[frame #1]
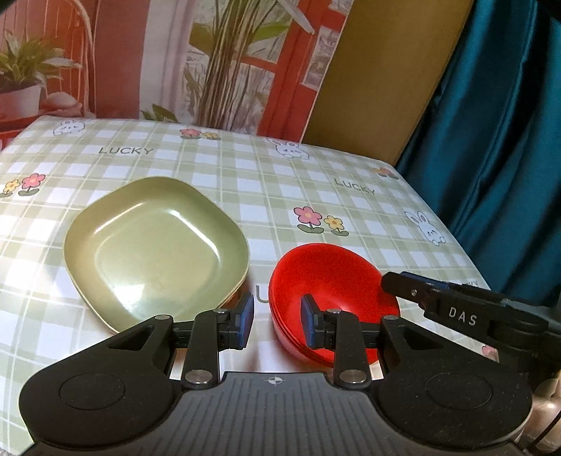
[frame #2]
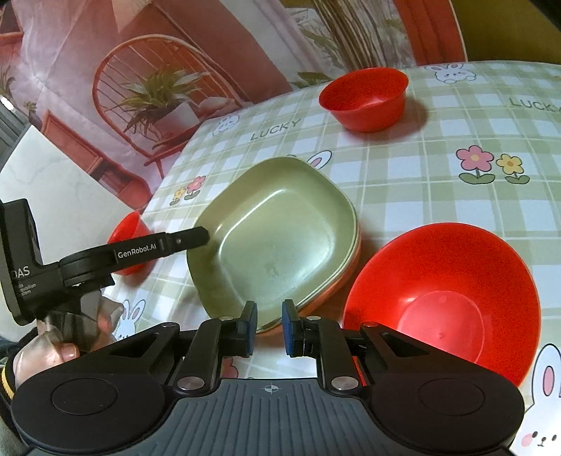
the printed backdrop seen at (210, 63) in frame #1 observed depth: 43.5 cm.
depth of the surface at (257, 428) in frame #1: 4.3 cm.
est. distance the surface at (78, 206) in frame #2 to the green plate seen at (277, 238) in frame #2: 112.4 cm.
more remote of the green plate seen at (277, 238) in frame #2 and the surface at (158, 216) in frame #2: The surface at (158, 216) in frame #2.
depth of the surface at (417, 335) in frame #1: 7.7 cm.
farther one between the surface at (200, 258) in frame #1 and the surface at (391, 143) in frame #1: The surface at (391, 143) in frame #1.
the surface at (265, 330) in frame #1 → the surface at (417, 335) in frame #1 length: 16.4 cm.
